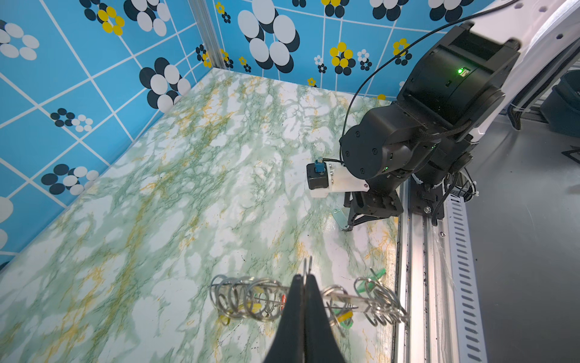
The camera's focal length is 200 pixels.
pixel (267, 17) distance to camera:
65 centimetres
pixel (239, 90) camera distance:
69 centimetres
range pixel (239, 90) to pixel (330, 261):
58 centimetres
